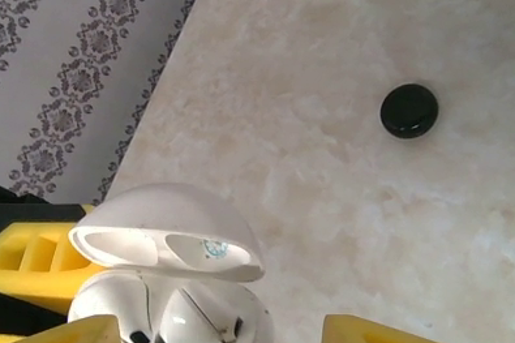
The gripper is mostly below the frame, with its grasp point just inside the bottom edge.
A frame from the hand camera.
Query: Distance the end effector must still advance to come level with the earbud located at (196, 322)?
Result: roughly 1.3 cm
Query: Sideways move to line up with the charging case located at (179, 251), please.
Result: 0.9 cm left
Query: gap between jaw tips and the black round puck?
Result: roughly 39.0 cm
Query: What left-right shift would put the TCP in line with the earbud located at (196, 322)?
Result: 0.5 cm left
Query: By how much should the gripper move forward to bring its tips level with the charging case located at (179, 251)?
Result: roughly 2.5 cm
